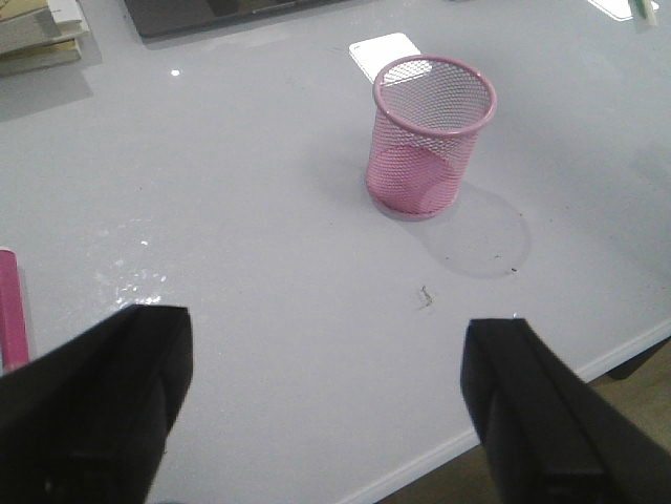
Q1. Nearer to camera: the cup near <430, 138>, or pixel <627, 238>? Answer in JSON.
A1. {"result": "cup near <430, 138>"}

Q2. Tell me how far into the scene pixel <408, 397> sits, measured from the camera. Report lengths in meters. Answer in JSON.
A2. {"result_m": 0.34}

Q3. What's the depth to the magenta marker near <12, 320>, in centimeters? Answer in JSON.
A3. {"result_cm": 35}

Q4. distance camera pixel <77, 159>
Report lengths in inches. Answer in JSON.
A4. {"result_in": 18}

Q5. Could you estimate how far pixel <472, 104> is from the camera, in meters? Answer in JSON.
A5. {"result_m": 0.40}

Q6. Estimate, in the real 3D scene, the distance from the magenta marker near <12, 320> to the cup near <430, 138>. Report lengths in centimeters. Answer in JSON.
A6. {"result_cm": 31}

